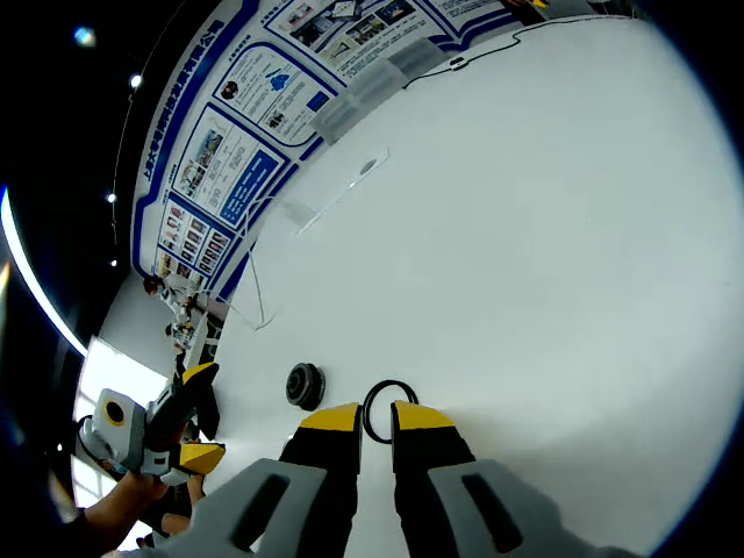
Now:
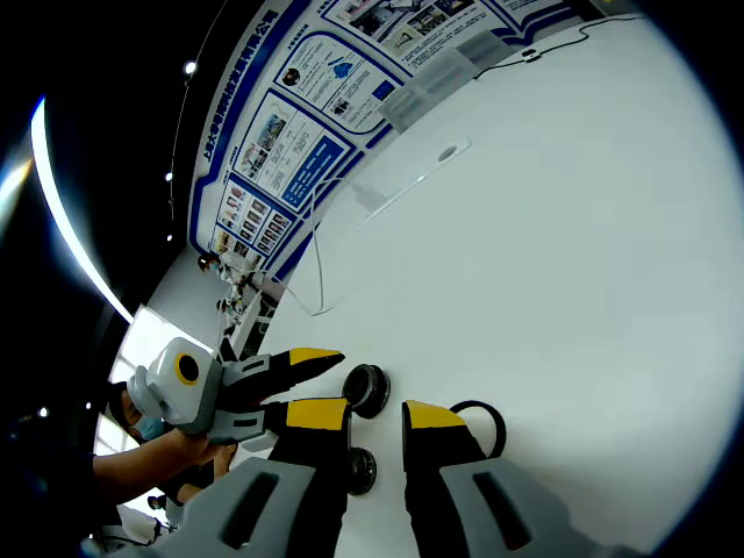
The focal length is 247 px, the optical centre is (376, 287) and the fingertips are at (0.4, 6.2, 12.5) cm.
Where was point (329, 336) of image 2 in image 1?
[274, 348]
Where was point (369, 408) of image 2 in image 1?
[310, 401]
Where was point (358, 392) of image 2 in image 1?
[298, 387]
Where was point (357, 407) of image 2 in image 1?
[299, 401]
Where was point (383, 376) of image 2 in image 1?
[317, 372]
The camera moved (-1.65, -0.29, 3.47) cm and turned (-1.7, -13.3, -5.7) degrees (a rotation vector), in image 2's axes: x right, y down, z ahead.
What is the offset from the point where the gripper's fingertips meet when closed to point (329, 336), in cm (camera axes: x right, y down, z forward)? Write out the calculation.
Same point in image 1: (274, 348)
Lens distortion: small
Corrected for the turn = (274, 348) rotated by (1.7, 13.3, 5.7) degrees = (332, 330)
Disparity in y = 330 - 336 = -6 px, too small to triangulate
Depth by eye ≈ 33.4 cm
Right of the camera ≈ -6.5 cm
Down from the camera ≈ 6.8 cm
From the fingertips = (right, down, depth) - fingertips = (-6.5, 6.8, 33.4) - (0.4, 6.2, 12.5) = (-6.9, 0.6, 20.9) cm
Would the fingertips close on that exact spot? no
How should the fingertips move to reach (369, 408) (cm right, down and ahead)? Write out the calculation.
Same point in image 1: (310, 401)
Lens distortion: small
Corrected for the turn = (310, 401) rotated by (1.7, 13.3, 5.7) degrees = (359, 384)
Disparity in y = 384 - 408 = -24 px
Pixels from centre = 384 - 287 = 97 px
Depth = (focal length * move down - pixels from centre * move ahead) / disparity = (247 * (-0.29) - 97 * 3.47) / (-24) = (-71.63 - 336.59) / (-24) = -408.22 / (-24) = 17.0 cm
Right of the camera ≈ -0.6 cm
Down from the camera ≈ 9.1 cm
From the fingertips = (right, down, depth) - fingertips = (-0.6, 9.1, 17.0) - (0.4, 6.2, 12.5) = (-1.0, 2.9, 4.5) cm
Would the fingertips close on that exact spot? no
